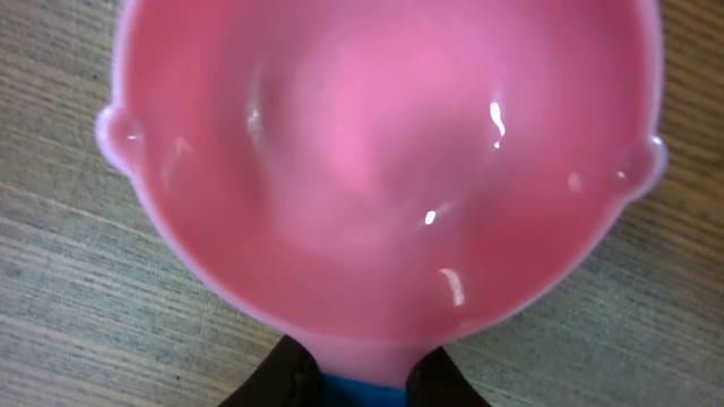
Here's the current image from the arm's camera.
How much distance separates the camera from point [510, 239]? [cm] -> 9.3 centimeters
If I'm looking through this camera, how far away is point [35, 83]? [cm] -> 8.7 centimeters
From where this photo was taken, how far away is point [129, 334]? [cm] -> 9.9 centimeters
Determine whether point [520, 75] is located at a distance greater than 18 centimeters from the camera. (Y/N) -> N
